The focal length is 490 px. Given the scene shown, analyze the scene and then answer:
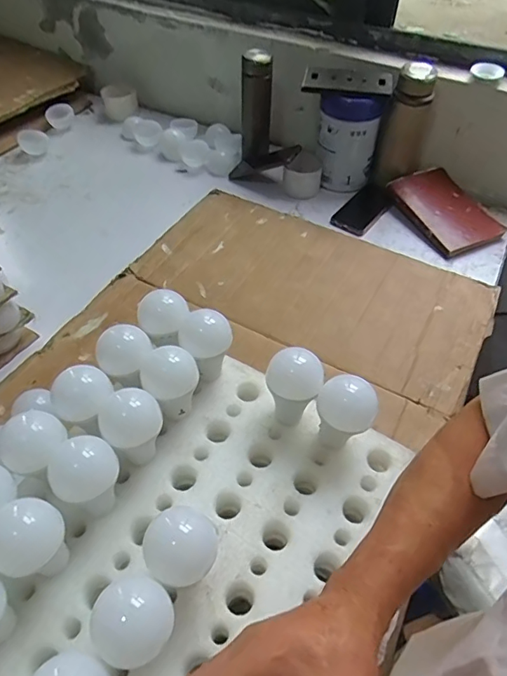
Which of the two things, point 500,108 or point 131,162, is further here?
point 131,162

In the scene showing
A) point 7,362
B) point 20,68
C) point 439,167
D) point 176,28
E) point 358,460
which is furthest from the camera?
point 20,68

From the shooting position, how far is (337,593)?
1.078ft

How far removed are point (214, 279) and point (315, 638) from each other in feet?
2.159

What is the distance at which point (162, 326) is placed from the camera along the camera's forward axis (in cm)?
60.3

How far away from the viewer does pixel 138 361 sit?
0.565m

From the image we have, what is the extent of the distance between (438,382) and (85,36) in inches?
48.10

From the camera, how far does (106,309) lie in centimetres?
82.6

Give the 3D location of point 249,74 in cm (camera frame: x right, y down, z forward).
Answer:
(-0.8, -52.9, 97.7)

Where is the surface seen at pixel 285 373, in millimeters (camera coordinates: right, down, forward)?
(37, 40, 554)

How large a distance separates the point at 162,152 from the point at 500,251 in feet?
2.488

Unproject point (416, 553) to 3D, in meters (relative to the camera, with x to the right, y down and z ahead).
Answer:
(0.115, 0.151, 0.342)

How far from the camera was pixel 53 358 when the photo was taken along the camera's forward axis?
763 mm

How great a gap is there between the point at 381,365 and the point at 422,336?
0.094 m

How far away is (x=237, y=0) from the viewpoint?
3.459ft

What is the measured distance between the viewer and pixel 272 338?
78.9 cm

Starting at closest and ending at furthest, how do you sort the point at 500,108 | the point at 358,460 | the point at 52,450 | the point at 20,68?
1. the point at 52,450
2. the point at 358,460
3. the point at 500,108
4. the point at 20,68

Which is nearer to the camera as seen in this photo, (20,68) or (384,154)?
(384,154)

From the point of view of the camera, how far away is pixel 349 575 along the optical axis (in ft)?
1.116

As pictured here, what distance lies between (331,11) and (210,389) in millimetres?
850

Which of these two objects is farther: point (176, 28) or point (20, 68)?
point (20, 68)

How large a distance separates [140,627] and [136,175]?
0.943m

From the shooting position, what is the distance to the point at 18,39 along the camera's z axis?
133.0 centimetres
